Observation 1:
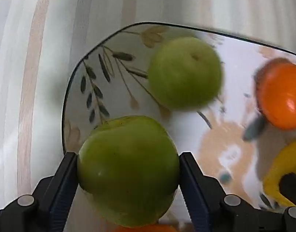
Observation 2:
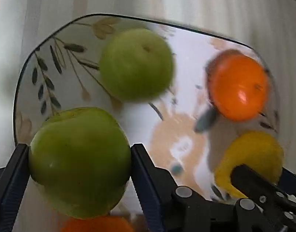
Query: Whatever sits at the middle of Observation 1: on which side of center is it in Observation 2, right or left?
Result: left
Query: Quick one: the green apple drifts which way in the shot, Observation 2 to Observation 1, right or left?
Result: right
